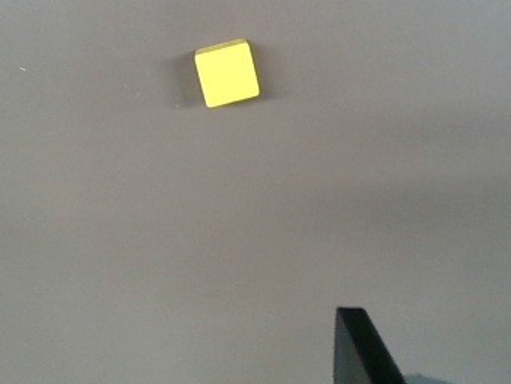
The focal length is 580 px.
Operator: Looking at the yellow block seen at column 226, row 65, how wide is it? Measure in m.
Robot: about 0.048 meters
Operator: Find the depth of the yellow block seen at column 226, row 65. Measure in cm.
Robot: about 51.8 centimeters
